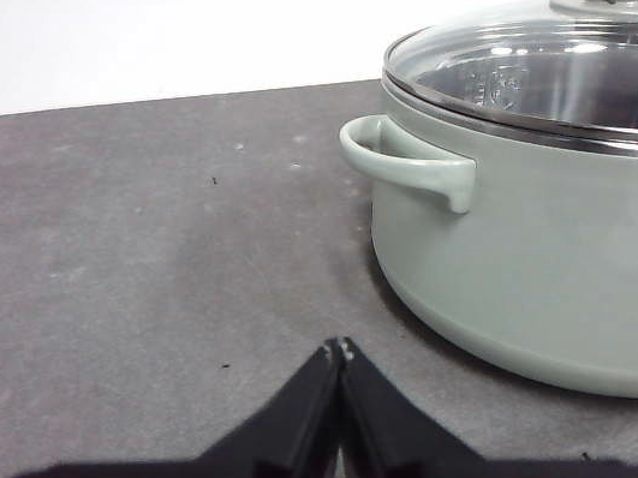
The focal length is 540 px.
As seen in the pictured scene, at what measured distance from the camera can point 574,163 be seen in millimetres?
197

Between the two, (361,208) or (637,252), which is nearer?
(637,252)

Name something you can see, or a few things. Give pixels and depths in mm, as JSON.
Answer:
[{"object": "steamer", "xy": [544, 256], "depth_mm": 218}]

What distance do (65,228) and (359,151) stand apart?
30.6 cm

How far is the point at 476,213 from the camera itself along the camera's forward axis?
23.0 centimetres

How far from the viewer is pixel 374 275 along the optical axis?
1.197 ft

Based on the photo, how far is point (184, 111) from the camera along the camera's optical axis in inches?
27.58

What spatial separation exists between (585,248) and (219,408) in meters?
0.18

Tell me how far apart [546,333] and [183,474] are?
211 mm

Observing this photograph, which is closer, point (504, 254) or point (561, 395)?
point (504, 254)

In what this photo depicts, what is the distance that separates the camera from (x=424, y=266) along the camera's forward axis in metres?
0.27

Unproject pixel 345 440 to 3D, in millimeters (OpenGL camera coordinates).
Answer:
(5, -41, -110)

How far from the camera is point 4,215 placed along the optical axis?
0.47m

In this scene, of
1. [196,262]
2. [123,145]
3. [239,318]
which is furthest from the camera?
[123,145]

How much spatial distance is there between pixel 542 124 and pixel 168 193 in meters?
0.36

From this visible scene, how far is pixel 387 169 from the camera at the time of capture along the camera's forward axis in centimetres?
22.6

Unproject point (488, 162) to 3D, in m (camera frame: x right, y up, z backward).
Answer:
(0.068, 0.031, -0.217)

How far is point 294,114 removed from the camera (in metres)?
0.66
